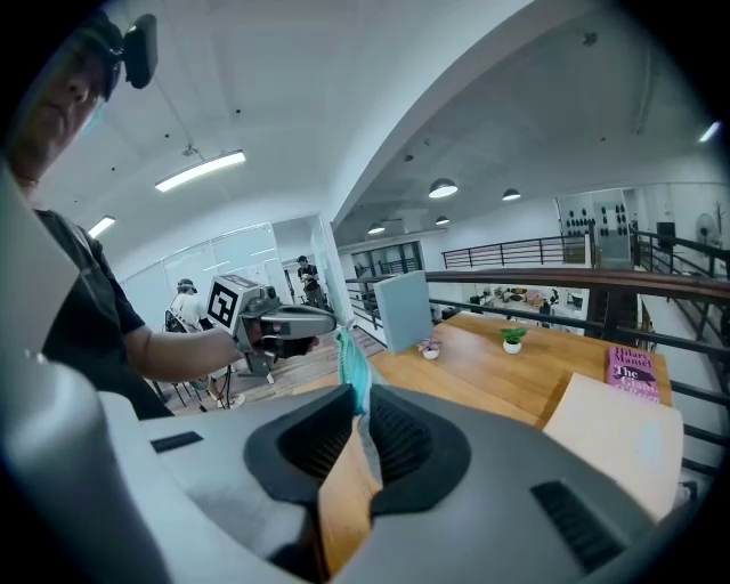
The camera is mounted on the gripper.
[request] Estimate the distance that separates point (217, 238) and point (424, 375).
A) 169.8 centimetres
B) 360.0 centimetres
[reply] B)
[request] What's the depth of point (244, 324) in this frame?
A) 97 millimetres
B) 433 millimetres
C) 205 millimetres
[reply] C)
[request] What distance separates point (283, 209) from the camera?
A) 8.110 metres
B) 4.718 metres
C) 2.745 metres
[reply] C)
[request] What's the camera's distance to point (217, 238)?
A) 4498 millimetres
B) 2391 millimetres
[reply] B)
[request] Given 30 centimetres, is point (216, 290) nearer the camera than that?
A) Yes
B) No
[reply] A)
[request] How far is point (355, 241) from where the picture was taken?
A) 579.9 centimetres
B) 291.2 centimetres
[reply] A)
